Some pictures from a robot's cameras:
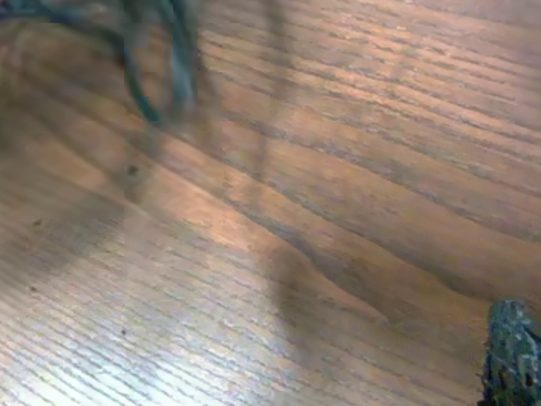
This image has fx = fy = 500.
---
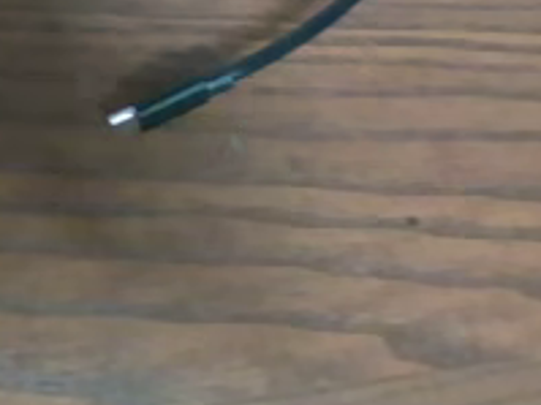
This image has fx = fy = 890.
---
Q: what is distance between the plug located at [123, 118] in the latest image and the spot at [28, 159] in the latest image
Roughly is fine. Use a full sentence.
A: The spot at [28, 159] in the latest image lies at a distance from the plug located at [123, 118] in the latest image of about 1 inch.
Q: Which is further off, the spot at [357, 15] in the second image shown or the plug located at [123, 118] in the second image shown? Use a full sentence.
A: Of the spot at [357, 15] in the second image shown and the plug located at [123, 118] in the second image shown, the more remote from the camera is the spot at [357, 15] in the second image shown.
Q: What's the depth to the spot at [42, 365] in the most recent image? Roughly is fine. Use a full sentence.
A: Seen from the camera, the spot at [42, 365] in the most recent image lies at a depth of 8 inches.
